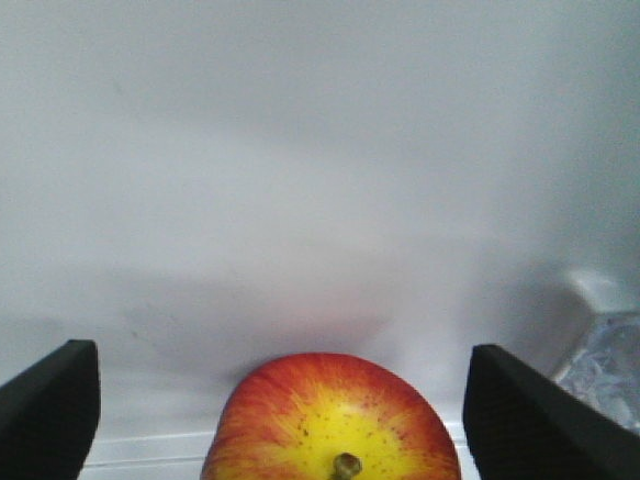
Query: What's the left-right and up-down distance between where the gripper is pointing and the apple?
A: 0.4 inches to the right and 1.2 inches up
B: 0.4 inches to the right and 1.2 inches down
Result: B
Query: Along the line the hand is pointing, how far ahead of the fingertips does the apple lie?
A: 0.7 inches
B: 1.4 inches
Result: A
